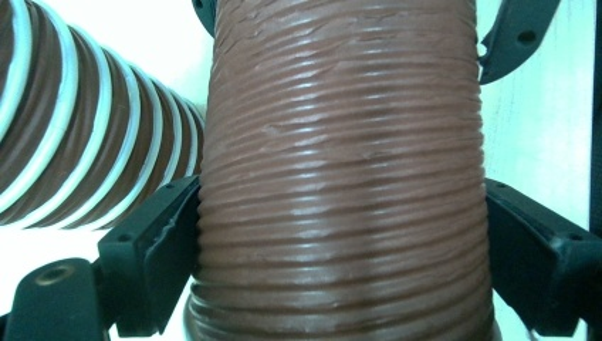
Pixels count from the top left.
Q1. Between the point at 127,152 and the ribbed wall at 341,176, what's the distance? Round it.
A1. 10 cm.

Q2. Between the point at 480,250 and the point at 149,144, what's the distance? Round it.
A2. 13 cm.

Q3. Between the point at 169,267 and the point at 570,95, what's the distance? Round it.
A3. 18 cm.

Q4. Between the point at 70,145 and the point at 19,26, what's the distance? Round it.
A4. 4 cm.

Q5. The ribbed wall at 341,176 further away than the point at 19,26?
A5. No.

